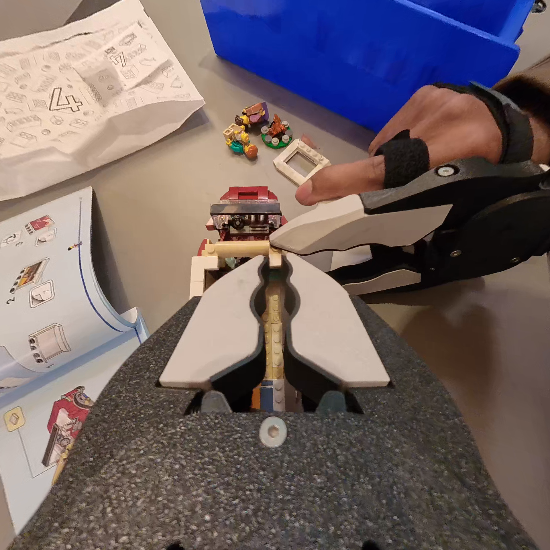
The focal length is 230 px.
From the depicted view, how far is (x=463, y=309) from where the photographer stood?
0.206m

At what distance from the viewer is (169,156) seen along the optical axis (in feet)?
0.784

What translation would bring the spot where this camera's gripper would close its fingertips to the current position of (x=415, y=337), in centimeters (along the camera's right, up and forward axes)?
(12.2, -6.4, 5.5)

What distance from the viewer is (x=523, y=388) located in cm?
19.0

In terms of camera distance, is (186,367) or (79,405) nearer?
(186,367)

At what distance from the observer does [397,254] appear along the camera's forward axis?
16.1cm

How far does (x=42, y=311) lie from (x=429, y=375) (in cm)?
21.7

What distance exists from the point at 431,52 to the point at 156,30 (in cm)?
30.3

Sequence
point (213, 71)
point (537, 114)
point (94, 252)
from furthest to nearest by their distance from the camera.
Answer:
point (213, 71)
point (94, 252)
point (537, 114)

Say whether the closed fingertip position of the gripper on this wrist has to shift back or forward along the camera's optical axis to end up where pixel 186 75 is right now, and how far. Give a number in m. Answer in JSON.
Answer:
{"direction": "forward", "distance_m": 0.106}

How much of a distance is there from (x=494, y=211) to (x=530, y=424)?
0.195 m

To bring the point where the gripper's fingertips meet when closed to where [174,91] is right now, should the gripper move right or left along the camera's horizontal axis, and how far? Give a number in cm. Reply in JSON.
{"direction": "left", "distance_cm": 10.8}

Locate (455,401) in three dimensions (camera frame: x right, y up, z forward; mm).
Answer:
(146, -102, 187)

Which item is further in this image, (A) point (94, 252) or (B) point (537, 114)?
(A) point (94, 252)

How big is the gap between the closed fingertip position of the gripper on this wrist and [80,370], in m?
0.180

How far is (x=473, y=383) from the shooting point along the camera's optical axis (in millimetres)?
191

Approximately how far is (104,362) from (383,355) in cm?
21.0

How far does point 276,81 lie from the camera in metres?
0.261

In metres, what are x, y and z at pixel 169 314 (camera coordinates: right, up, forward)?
(-0.091, -0.035, 0.200)

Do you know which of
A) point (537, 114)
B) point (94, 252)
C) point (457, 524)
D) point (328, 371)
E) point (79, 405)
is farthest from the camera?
point (94, 252)

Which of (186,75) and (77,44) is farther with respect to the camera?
(77,44)

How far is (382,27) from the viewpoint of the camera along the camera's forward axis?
16.9 centimetres

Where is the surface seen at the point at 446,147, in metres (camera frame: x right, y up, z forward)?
(0.088, 0.065, 0.119)

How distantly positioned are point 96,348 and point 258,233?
16.1 cm

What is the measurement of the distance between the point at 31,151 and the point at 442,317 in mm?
386

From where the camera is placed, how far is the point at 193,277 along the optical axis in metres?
0.141

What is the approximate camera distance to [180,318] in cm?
8.4
